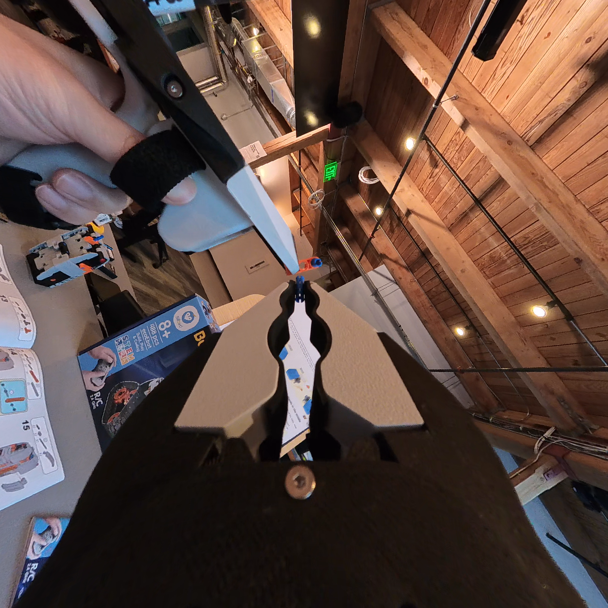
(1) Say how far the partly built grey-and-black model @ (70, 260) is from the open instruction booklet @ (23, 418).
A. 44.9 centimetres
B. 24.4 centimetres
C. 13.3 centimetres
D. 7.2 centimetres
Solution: B
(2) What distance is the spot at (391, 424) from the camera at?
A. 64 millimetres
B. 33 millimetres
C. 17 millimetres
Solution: A
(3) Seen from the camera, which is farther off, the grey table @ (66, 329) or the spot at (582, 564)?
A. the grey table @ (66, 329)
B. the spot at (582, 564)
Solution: B
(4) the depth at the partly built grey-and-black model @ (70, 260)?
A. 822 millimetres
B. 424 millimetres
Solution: B
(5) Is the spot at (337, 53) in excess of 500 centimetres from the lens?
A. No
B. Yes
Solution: A
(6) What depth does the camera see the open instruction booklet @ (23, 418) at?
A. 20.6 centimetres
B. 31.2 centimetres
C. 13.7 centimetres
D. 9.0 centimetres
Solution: B
